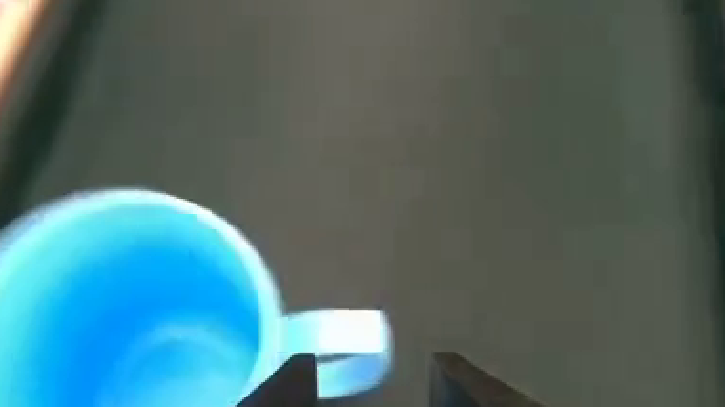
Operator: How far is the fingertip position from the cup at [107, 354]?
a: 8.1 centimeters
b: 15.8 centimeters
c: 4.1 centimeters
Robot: b
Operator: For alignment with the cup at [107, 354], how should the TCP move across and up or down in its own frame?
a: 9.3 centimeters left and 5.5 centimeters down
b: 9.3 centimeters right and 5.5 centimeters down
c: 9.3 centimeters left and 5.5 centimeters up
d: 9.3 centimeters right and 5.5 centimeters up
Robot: a
